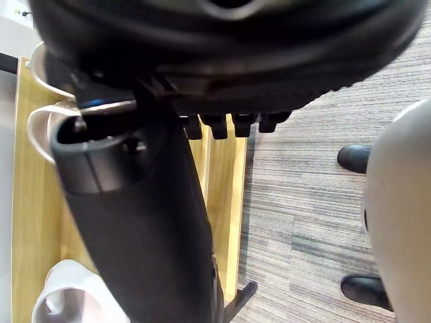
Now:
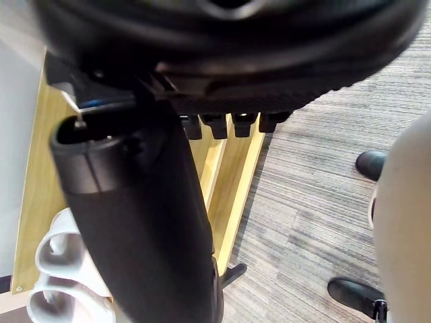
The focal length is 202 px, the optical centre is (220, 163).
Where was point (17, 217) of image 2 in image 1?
[9, 282]
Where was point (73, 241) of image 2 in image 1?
[70, 298]
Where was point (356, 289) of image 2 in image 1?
[370, 284]
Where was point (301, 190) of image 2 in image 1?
[293, 195]
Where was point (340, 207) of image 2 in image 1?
[334, 204]
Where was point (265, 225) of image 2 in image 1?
[266, 237]
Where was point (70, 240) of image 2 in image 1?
[67, 297]
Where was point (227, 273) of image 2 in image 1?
[238, 296]
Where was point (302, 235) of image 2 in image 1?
[304, 239]
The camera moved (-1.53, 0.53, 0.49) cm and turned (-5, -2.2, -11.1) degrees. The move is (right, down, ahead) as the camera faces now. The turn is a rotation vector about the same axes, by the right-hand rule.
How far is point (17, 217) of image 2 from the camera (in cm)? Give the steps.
Same point in image 1: (9, 282)
Lens distortion: too large to triangulate
Depth by eye ≈ 34.5 cm
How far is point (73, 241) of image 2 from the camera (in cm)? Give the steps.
Same point in image 1: (70, 298)
Lens distortion: small
With the camera's turn undone = (70, 298) rotated by (5, 2.2, 11.1) degrees = (68, 243)
Parallax in x = 68 - 73 = -5 px, too small to triangulate
Depth by eye ≈ 30.6 cm
